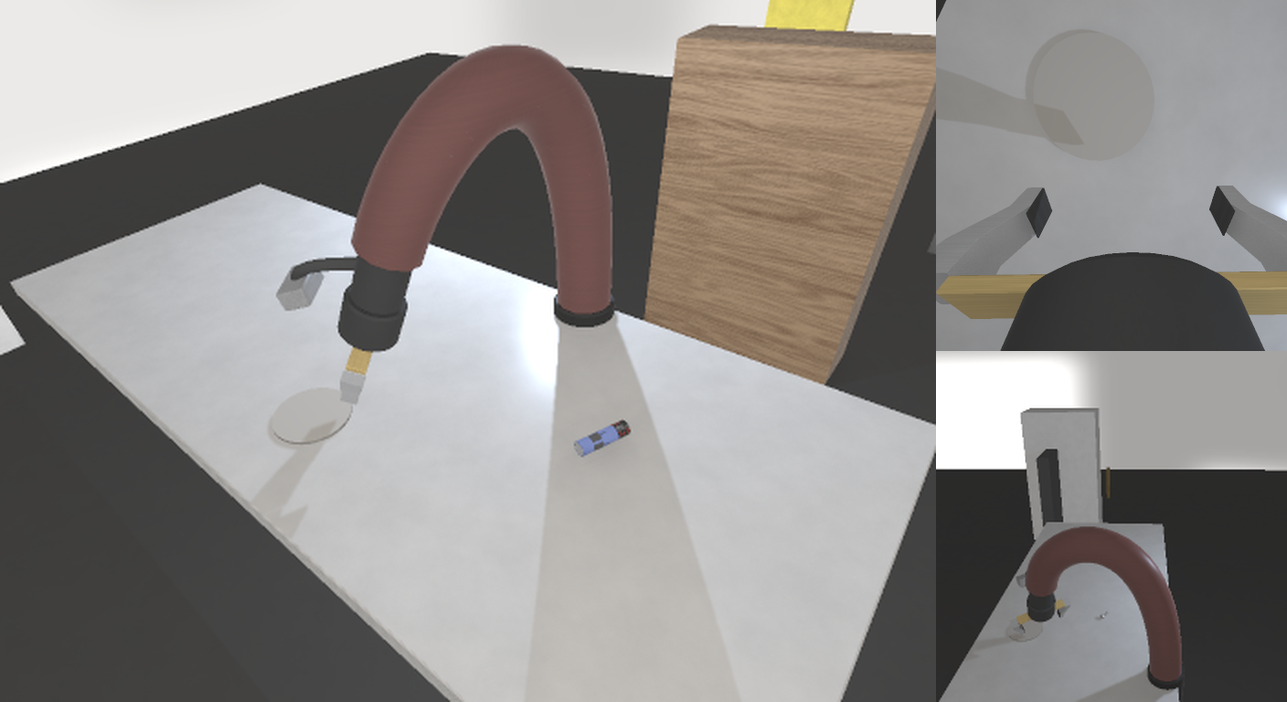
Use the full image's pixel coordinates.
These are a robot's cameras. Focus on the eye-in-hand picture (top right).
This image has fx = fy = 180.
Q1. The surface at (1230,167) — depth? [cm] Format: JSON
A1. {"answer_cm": 16.1}

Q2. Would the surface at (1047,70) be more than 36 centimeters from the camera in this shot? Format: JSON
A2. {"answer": false}

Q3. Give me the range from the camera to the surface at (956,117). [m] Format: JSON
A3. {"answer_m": 0.167}

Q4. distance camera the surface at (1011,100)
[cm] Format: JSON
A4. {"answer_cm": 16.1}

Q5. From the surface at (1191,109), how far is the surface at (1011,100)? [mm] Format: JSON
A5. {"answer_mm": 154}

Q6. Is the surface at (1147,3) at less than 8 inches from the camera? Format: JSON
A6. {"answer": true}

